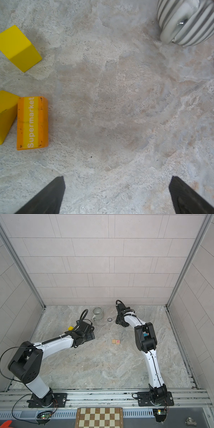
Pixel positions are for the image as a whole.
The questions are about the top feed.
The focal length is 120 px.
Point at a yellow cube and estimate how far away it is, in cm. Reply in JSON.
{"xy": [15, 48], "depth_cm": 13.7}
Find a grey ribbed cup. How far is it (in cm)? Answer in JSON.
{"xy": [196, 22], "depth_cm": 15.0}
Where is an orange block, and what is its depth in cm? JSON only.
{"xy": [32, 122], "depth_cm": 14.2}
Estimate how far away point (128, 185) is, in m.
0.164
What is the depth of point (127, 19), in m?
0.204
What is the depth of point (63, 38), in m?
0.179
